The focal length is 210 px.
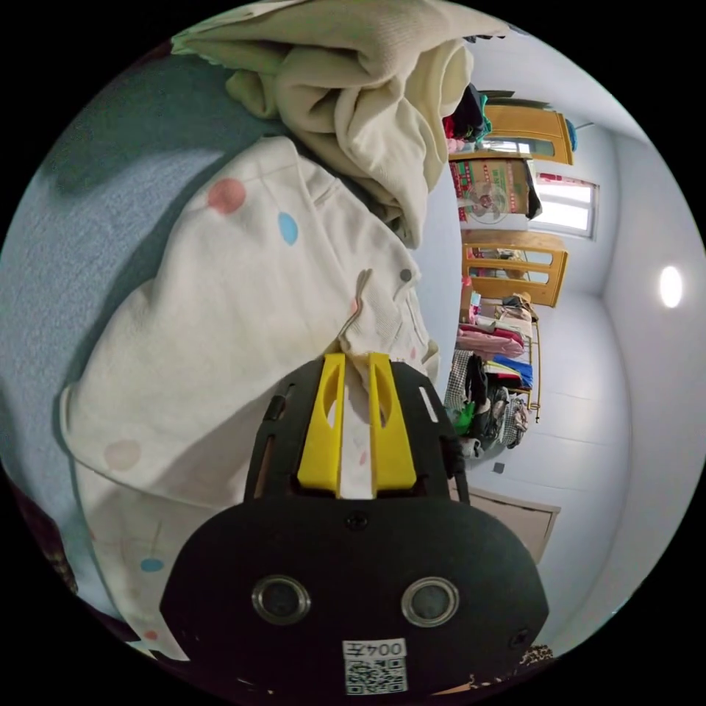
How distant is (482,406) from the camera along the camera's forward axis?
1.675 meters

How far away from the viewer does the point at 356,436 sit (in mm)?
230

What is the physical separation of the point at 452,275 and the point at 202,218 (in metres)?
0.653

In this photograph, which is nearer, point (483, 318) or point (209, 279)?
point (209, 279)

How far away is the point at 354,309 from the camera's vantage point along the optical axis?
17.7 cm

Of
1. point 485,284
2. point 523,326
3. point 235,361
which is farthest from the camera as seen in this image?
point 485,284

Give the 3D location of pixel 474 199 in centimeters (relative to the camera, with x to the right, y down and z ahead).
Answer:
(120.3, -161.1, 150.6)

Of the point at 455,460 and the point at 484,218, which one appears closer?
the point at 455,460

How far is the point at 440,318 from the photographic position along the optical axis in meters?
0.490

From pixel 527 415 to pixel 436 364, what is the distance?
6.395 ft

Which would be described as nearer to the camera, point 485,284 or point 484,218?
point 484,218

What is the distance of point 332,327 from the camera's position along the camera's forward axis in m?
0.159

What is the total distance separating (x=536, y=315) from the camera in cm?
210.8

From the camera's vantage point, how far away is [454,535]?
40mm

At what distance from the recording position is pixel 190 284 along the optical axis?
6.3 centimetres

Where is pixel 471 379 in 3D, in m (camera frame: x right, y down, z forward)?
(0.922, 0.146, 1.489)

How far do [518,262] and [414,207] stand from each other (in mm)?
3301

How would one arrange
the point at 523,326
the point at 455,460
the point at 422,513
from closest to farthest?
the point at 422,513, the point at 455,460, the point at 523,326

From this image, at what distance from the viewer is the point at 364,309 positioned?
0.598 feet

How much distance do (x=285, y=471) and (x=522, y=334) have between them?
105.10 inches

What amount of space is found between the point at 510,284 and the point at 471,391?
83.73 inches

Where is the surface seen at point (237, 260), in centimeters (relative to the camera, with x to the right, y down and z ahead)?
(-5.4, -4.6, 8.1)
